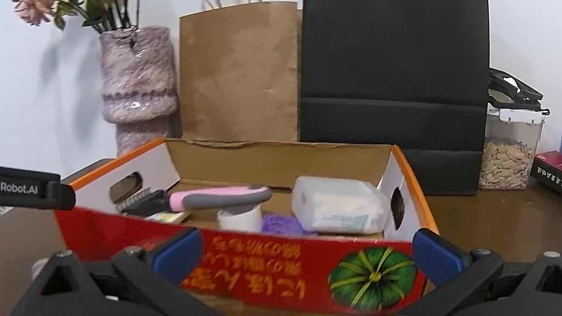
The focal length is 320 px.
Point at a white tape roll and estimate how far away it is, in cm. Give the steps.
Position in the image: (239, 217)
Edges: (218, 224), (262, 218)
Size in the image = sqrt((262 - 218)^2 + (224 - 218)^2) = 44 px
True size ≈ 4.5 cm
Depth = focal length * true size / size in the image = 320 * 4.5 / 44 = 32.7 cm
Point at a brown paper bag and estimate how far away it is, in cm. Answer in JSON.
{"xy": [239, 71], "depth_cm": 46.5}
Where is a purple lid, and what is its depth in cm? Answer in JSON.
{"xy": [282, 225], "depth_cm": 31.2}
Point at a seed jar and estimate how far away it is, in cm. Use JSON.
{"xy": [509, 153], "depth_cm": 41.4}
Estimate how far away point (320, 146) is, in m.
0.418
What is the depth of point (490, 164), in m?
0.423
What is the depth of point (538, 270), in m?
0.068
